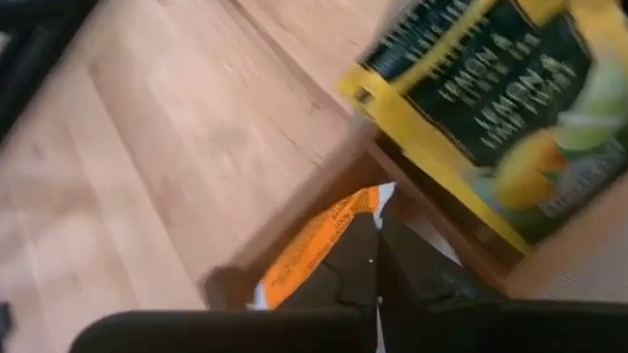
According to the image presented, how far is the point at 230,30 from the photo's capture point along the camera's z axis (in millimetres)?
266

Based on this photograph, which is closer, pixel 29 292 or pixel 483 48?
pixel 483 48

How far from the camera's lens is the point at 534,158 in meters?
0.114

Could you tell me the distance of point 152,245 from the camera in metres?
0.267

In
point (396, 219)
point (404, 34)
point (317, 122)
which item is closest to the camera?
point (396, 219)

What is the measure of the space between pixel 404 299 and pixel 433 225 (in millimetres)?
56

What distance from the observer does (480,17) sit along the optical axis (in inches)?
4.43

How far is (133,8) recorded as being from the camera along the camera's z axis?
0.333 meters

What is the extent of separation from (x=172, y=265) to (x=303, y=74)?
0.477 ft

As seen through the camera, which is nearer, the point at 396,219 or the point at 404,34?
the point at 396,219

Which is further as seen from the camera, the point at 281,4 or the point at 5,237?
the point at 5,237

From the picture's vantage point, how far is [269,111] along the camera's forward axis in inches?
9.26

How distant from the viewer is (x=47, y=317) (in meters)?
0.314

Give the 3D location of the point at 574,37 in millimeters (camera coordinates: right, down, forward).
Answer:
(72, -38, 101)

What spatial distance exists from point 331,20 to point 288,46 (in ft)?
0.102

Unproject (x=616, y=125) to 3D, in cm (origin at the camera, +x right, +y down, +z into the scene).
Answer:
(9.1, -1.5, 11.0)

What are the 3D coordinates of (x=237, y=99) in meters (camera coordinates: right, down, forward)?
(-0.049, -0.049, 0.251)

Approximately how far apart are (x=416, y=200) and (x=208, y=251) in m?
0.154

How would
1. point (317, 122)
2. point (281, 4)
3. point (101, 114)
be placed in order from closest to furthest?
point (317, 122), point (281, 4), point (101, 114)

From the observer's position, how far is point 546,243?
108 mm

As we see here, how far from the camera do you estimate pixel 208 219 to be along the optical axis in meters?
0.245

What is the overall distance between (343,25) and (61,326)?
0.979 feet

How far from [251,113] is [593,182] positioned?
0.183 metres
